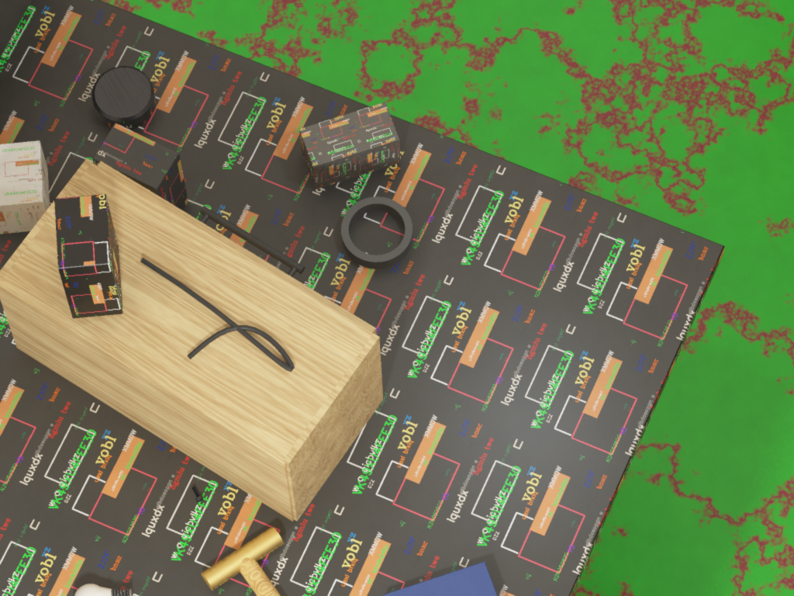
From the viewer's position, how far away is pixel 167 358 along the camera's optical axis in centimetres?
400.2

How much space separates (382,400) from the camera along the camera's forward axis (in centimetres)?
420.9

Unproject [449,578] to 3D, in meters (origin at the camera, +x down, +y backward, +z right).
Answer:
(0.360, -4.087, 0.067)

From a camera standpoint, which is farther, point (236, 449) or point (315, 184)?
point (315, 184)

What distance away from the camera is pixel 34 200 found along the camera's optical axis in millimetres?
4232

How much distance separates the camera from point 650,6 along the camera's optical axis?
5227mm

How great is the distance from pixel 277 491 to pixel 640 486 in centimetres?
98.9

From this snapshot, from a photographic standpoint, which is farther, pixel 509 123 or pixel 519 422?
pixel 509 123

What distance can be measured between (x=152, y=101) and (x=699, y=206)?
110.6 centimetres

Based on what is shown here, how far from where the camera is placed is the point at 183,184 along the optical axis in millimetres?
4268

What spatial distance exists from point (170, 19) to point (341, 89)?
311 mm

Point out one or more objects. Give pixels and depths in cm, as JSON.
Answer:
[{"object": "box", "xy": [350, 145], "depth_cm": 427.3}]

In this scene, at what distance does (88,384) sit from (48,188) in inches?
12.17

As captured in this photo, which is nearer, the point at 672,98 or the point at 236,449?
the point at 236,449

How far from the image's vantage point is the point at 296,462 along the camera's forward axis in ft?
13.05

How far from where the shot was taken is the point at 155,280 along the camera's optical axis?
404.4 centimetres

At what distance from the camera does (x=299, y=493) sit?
4.08 metres

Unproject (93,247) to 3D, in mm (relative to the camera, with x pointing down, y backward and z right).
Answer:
(-61, -3888, -370)
